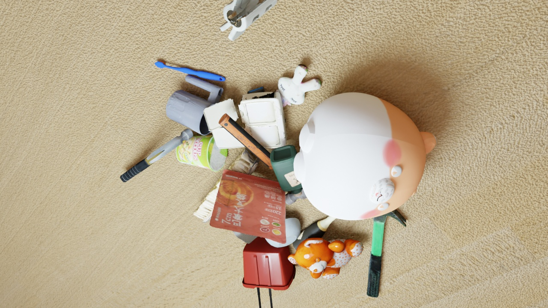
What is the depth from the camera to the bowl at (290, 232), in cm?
106.9
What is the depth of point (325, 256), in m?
0.996
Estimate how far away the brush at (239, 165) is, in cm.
106.0
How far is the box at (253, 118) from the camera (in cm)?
93.9
